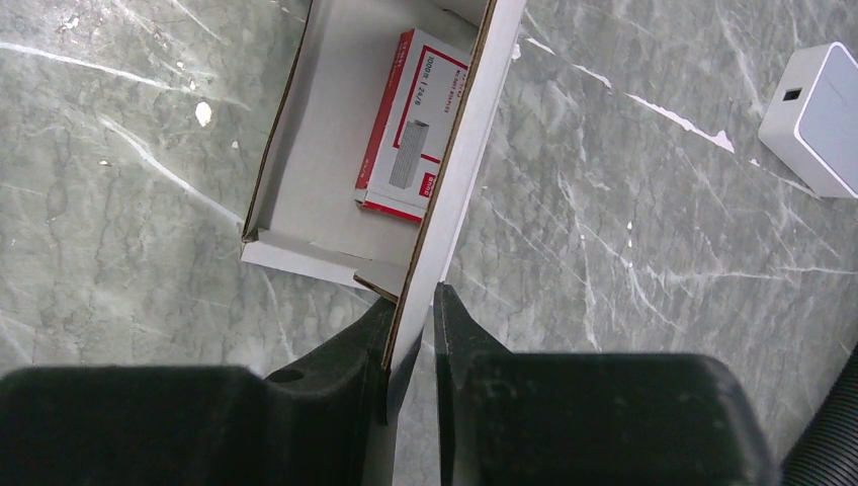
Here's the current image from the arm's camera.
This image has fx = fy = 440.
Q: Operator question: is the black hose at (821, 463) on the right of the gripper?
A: Yes.
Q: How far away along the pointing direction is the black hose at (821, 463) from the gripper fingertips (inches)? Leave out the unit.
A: 0.3
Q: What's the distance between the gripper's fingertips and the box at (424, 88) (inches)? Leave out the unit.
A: 3.5
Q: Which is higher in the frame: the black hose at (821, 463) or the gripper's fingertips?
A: The gripper's fingertips.
